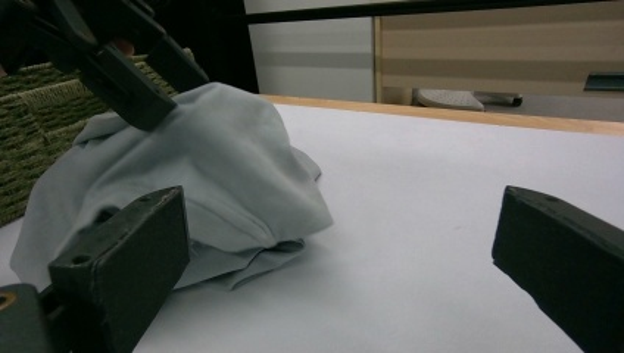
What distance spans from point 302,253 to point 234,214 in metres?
0.074

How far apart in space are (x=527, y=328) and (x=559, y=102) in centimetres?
198.4

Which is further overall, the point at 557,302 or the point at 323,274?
the point at 323,274

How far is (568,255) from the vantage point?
6.8 centimetres

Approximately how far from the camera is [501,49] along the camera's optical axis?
120.2 cm

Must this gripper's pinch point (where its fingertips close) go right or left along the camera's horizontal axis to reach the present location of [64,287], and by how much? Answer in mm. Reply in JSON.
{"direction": "left", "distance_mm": 52}

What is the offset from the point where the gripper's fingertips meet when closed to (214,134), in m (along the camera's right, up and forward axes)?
(-0.069, 0.032, 0.086)

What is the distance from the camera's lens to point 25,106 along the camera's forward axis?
33.6 centimetres

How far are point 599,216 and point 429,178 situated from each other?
0.438ft

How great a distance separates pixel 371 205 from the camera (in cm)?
29.7

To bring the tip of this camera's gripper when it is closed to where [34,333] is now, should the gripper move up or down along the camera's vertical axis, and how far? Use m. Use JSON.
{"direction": "down", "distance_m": 0.016}

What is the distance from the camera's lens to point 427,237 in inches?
9.97

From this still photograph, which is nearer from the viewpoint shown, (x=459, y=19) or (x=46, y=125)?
(x=46, y=125)

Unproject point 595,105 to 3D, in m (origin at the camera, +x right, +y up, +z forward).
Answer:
(1.449, 0.363, 1.622)

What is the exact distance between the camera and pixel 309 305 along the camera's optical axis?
212mm

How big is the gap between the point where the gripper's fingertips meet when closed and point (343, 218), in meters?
0.177

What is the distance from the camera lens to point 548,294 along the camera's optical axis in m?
0.074

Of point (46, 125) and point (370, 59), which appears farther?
point (370, 59)

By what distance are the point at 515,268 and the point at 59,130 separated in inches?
17.76

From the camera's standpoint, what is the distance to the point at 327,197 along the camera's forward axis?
31.4 cm

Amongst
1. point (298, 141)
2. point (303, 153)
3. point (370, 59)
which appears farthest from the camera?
point (370, 59)

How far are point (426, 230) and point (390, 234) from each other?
1.14 inches

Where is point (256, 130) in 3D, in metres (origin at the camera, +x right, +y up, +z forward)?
(-0.038, 0.032, 0.221)

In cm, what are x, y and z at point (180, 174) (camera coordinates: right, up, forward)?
(-8.3, 0.1, 20.2)

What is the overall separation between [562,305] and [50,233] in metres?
0.262

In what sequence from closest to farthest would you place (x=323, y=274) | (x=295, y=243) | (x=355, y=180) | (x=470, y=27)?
(x=323, y=274) → (x=295, y=243) → (x=355, y=180) → (x=470, y=27)

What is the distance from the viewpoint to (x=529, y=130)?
1.266 ft
